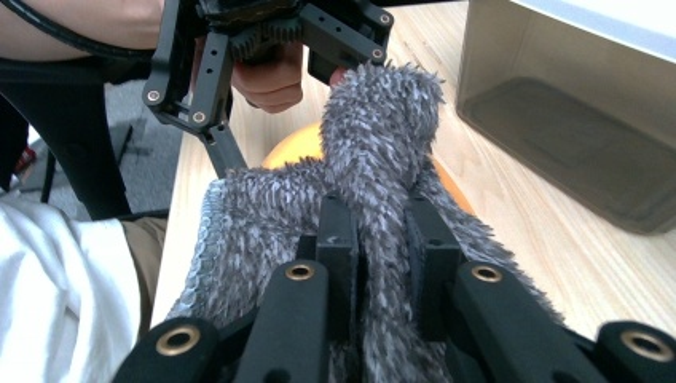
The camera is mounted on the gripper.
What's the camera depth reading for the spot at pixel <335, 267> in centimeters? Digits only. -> 7.2
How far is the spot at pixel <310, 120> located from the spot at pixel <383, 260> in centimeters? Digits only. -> 27.6
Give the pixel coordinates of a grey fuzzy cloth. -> <375, 160>
